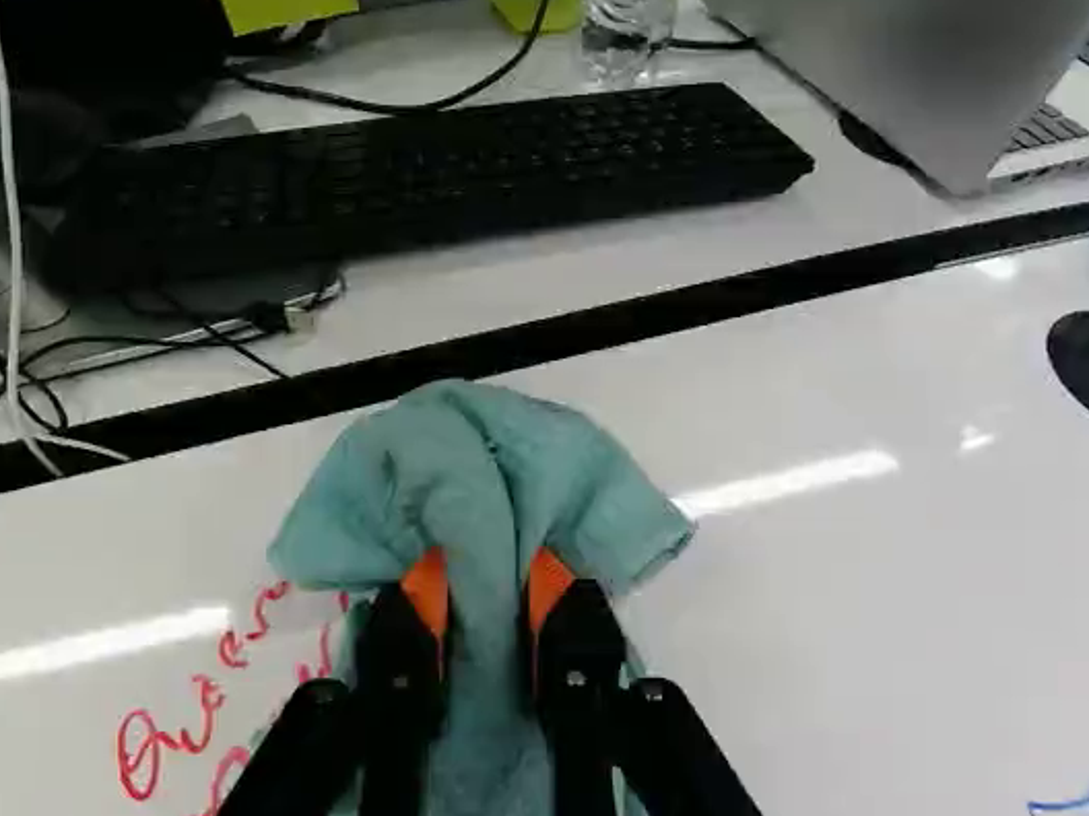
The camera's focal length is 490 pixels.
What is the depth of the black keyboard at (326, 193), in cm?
29.0
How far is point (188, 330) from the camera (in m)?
0.27
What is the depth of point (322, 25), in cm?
41.5
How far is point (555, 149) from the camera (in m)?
0.30
